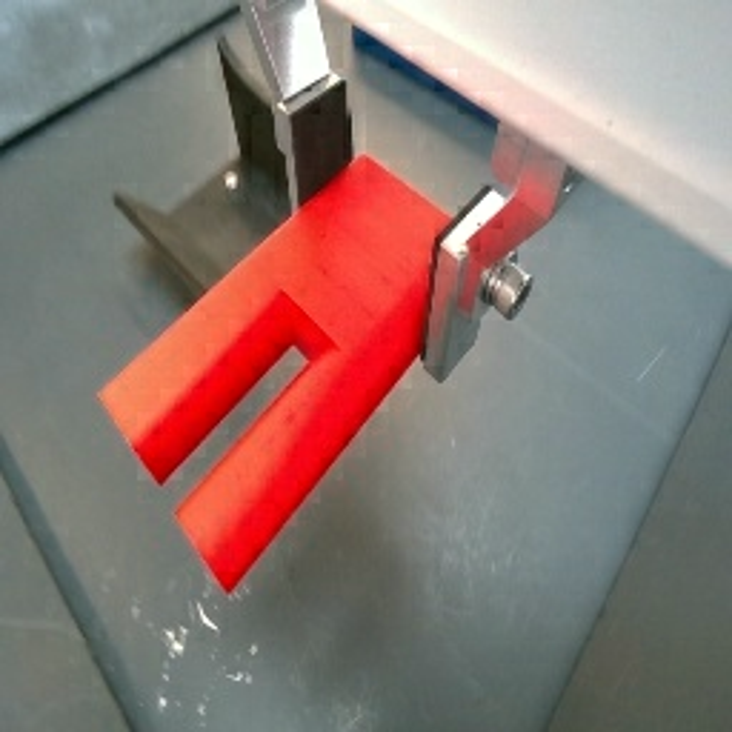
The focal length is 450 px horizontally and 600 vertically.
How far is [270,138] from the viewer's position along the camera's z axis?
12.24 inches

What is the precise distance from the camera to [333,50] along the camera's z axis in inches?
17.07

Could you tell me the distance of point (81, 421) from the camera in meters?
0.256

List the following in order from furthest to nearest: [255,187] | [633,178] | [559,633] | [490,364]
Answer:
1. [255,187]
2. [490,364]
3. [559,633]
4. [633,178]

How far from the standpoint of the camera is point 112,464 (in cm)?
24.3

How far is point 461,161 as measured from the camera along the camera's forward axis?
348 millimetres

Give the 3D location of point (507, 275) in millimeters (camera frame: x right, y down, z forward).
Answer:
(36, -16, 106)

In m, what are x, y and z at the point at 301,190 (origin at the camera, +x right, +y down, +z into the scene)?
(-0.018, -0.042, 0.142)

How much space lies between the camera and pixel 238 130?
0.334m

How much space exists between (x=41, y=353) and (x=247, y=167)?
0.560ft

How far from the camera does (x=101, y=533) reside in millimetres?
226

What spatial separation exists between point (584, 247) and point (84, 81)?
1.435ft

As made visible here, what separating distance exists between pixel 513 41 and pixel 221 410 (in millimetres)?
94

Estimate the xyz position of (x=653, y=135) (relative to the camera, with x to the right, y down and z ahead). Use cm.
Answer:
(4.1, -2.4, 6.1)

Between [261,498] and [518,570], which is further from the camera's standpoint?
[518,570]

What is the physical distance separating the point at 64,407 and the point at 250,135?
186 mm

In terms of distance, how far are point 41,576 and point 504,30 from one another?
0.797 feet

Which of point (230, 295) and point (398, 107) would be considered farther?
point (398, 107)

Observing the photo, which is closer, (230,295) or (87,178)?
(230,295)

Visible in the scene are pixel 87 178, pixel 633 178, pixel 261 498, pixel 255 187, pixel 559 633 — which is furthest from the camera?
pixel 87 178

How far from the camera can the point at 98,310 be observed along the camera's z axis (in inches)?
11.59

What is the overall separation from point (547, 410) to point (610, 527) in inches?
2.13

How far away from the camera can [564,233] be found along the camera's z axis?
0.308m
